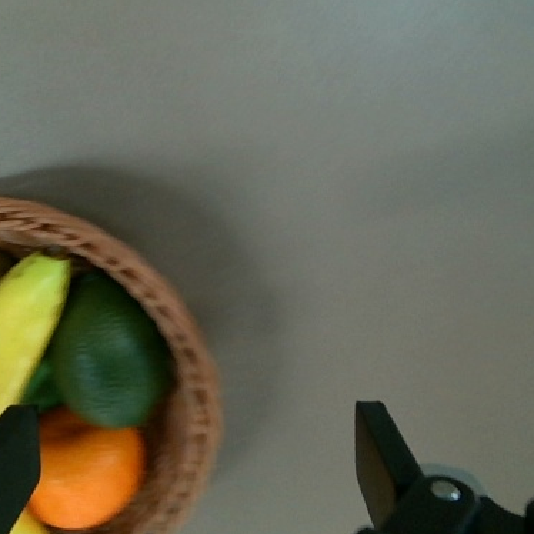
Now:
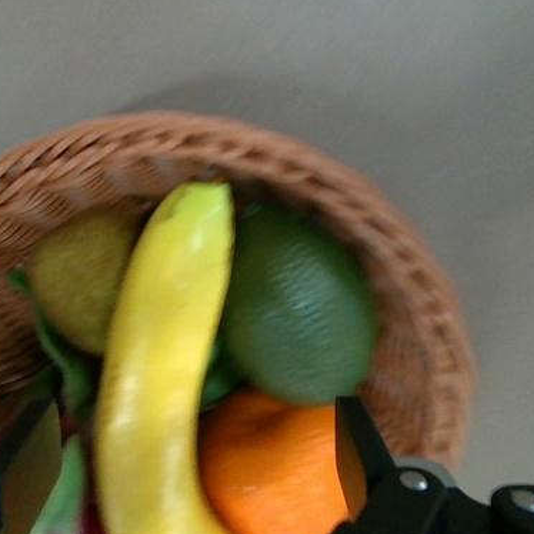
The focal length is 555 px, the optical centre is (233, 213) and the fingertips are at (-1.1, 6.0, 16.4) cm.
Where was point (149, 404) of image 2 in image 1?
out of view
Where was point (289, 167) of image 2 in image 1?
[110, 260]
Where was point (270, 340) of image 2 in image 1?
[76, 375]
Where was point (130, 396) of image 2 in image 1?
out of view
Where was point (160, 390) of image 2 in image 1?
out of view
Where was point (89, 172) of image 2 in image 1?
out of view
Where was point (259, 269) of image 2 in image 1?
[80, 322]
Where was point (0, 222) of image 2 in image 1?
out of view
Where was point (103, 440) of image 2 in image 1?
out of view
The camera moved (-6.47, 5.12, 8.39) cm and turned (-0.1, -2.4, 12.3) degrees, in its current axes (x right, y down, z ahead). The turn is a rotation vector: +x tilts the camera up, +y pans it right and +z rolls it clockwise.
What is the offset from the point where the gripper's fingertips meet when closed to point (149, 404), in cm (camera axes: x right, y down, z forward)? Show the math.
In image 1: out of view, so can't triangulate
Depth by eye ≈ 19.6 cm
Right of the camera = (x − centre x) × depth / focal length = (149 − 233) × 19.6 / 555 = -3.0 cm
Down from the camera = (y − centre y) × depth / focal length = (404 − 213) × 19.6 / 555 = 6.7 cm
From the fingertips = (right, down, depth) − fingertips = (-3.0, 6.7, 19.6) − (-1.1, 6.0, 16.4) = (-1.9, 0.7, 3.2) cm
Is that point where the fingertips would close? no
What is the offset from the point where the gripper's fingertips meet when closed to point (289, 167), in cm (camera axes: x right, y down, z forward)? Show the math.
In image 1: (110, 260)
Lens distortion: small
Without the rotation = (110, 260) rotated by (0.1, 2.4, -12.3) degrees = (147, 281)
Disparity in x = 147 − 289 = -142 px
Pixels from centre = 147 − 233 = -86 px
Depth = (focal length × move right − pixels from centre × move ahead) / disparity = (555 × (-6.47) − (-86) × 8.39) / (-142) = (-3590.85 − (-721.54)) / (-142) = -2869.31 / (-142) = 20.2 cm
Right of the camera = (x − centre x) × depth / focal length = (289 − 233) × 20.2 / 555 = 2.0 cm
Down from the camera = (y − centre y) × depth / focal length = (167 − 213) × 20.2 / 555 = -1.7 cm
From the fingertips = (right, down, depth) − fingertips = (2.0, -1.7, 20.2) − (-1.1, 6.0, 16.4) = (3.1, -7.7, 3.8) cm
Is that point where the fingertips would close? no
